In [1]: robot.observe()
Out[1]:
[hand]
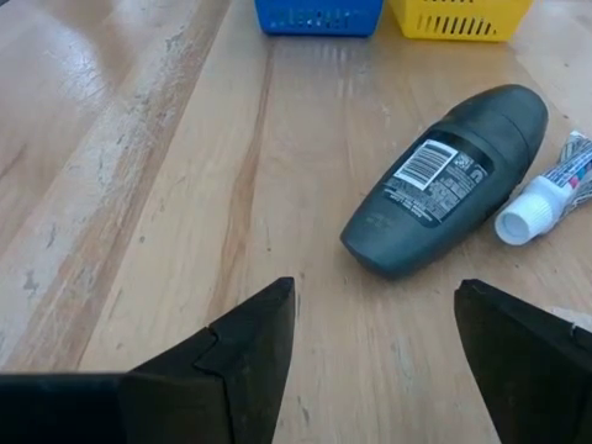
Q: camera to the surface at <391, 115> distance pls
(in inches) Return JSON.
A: {"result_in": 9.3}
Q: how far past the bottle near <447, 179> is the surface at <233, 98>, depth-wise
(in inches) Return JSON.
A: {"result_in": 4.2}
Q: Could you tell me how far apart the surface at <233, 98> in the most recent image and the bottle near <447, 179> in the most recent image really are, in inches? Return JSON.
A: {"result_in": 6.0}
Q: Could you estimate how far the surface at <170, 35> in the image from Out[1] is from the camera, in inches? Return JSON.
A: {"result_in": 12.6}
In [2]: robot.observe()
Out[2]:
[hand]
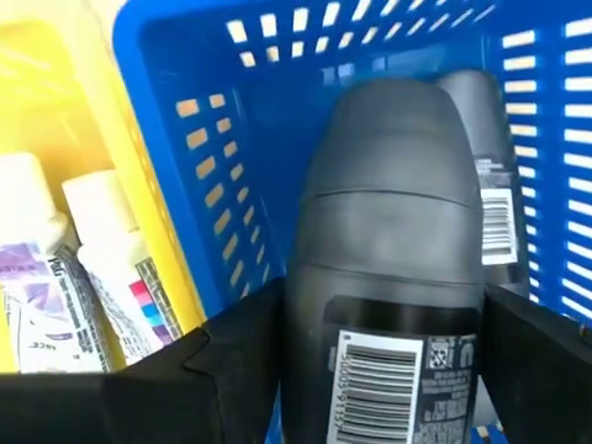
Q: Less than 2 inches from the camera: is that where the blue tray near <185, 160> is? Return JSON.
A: {"result": false}
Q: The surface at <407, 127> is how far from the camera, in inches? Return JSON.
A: {"result_in": 3.4}
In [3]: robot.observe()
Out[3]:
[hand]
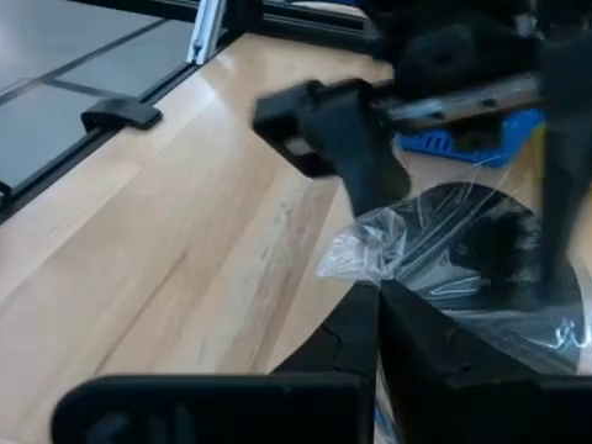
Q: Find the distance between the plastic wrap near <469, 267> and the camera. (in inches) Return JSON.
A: {"result_in": 5.2}
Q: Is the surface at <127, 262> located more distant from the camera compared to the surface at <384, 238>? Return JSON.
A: {"result": true}
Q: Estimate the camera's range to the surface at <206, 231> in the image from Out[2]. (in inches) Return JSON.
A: {"result_in": 4.0}
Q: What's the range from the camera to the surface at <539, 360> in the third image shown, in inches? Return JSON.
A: {"result_in": 4.7}
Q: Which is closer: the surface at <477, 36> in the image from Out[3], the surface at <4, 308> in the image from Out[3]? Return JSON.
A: {"result": "surface at <477, 36> in the image from Out[3]"}
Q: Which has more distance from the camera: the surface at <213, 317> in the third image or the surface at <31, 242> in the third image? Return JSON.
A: {"result": "surface at <31, 242> in the third image"}
